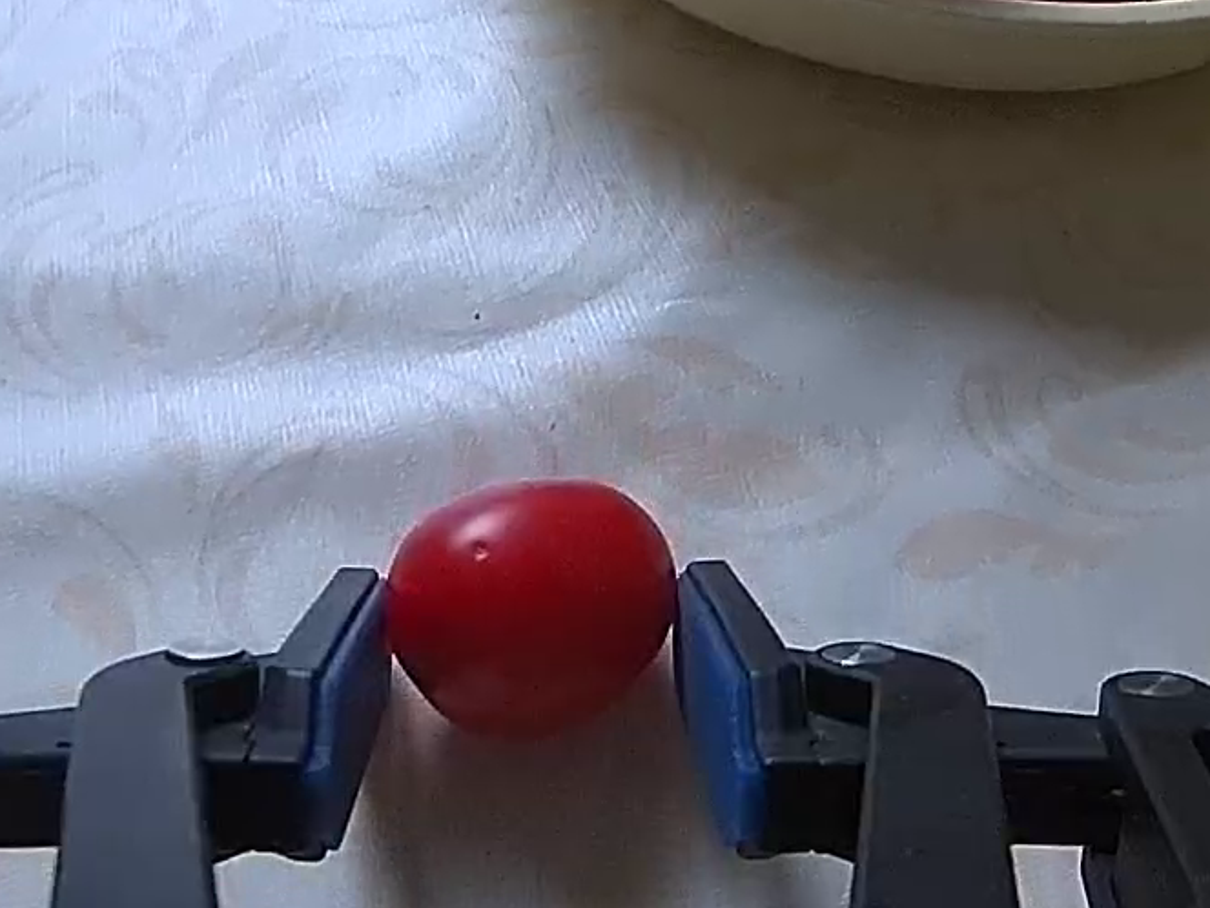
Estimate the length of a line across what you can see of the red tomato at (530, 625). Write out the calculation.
Physical size: about 2.8 cm
Edges: (530, 482), (530, 737)
Apparent size = 737 - 482 = 255 px
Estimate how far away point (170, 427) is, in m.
0.189
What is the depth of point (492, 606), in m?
0.136
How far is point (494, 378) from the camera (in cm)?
19.2
